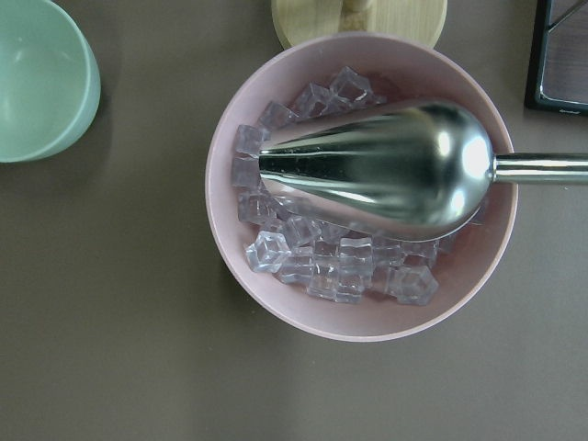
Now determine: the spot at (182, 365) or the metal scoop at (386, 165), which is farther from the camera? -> The spot at (182, 365).
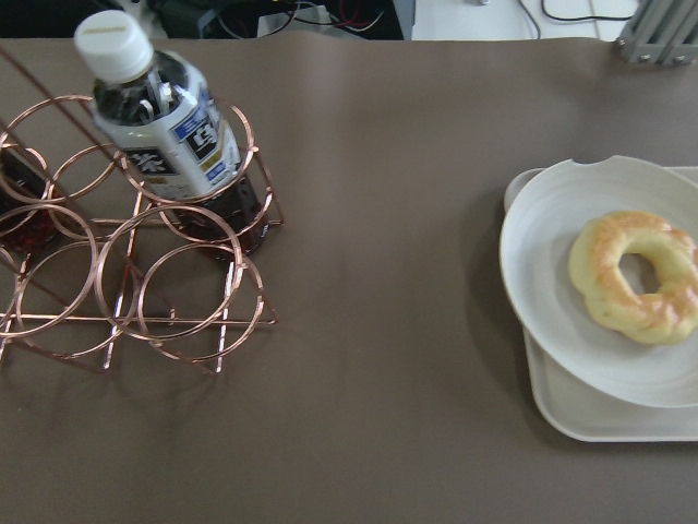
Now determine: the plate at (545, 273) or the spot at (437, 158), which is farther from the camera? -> The spot at (437, 158).
